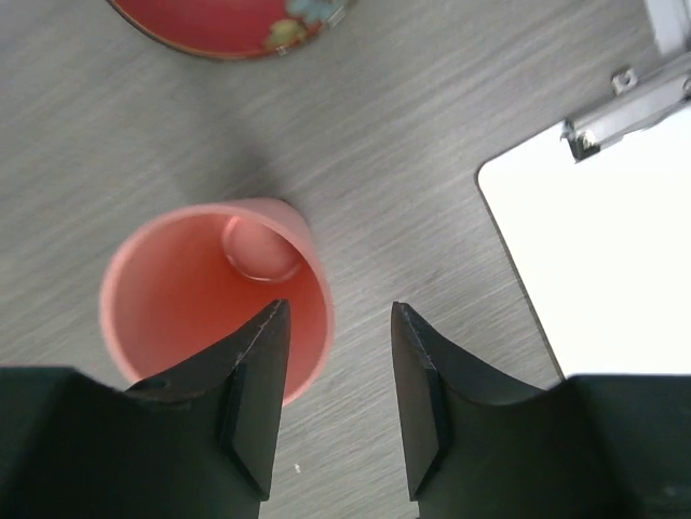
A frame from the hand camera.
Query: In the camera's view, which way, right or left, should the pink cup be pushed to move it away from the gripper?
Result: Left.
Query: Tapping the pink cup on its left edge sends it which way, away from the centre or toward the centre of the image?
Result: Toward the centre.
